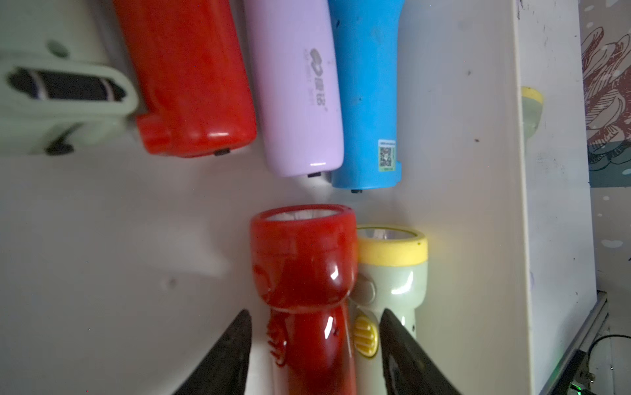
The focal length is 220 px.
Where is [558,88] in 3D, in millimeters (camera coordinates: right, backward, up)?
(394, -356, 157)

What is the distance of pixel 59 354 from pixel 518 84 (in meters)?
0.193

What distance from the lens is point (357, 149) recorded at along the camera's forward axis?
0.109 m

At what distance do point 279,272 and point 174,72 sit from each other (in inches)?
2.68

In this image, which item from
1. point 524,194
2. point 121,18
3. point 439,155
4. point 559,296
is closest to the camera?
point 121,18

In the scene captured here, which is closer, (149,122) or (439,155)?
(149,122)

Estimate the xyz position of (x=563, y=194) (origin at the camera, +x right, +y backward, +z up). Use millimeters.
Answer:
(400, -355, -3)

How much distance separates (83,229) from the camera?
0.262 feet

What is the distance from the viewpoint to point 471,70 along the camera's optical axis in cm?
9.9

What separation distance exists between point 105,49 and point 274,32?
2.00 inches

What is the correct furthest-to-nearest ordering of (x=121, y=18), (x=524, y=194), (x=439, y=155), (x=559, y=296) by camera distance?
(x=559, y=296) → (x=439, y=155) → (x=524, y=194) → (x=121, y=18)

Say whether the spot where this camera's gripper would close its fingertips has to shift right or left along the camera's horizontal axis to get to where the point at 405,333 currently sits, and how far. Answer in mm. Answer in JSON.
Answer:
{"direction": "right", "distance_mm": 32}

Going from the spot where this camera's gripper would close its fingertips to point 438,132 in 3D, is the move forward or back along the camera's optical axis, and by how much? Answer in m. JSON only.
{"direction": "forward", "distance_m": 0.018}

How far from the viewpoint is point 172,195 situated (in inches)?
3.69

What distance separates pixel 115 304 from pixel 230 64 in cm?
9.4

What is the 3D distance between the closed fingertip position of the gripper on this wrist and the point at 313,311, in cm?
1.9

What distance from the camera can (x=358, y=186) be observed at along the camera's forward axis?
112 millimetres

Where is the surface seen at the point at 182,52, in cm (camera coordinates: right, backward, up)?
(-4.0, -6.8, 4.0)

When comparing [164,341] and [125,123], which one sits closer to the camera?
[125,123]

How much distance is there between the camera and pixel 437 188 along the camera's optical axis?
11.5 cm

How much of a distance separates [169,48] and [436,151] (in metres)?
0.119

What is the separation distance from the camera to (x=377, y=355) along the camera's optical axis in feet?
0.346

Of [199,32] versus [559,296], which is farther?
[559,296]

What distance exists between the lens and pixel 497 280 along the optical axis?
9.5 cm

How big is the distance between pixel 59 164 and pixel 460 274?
17.0cm

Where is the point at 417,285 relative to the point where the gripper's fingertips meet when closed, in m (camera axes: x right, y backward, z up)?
(0.048, -0.008, 0.010)

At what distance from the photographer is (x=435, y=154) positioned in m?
0.115
